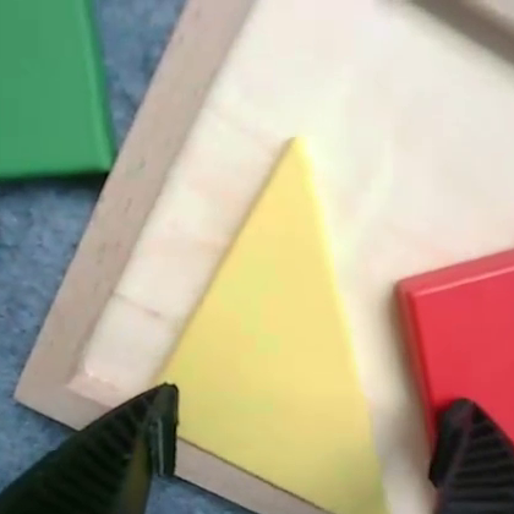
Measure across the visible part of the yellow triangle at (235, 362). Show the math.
True size ~ 4.3 cm
Edge pixels: (159, 379), (349, 337)
Size in the image = sqrt((349 - 159)**2 + (379 - 337)**2) = 195 px
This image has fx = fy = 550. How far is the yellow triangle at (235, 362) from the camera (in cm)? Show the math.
Depth = focal length * true size / size in the image = 550 * 4.3 / 195 = 12.1 cm
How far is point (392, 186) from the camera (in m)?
0.110
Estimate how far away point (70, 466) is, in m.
0.094
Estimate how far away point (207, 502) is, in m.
0.140
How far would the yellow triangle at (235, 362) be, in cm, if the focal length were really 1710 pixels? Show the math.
Depth = focal length * true size / size in the image = 1710 * 4.3 / 195 = 37.7 cm
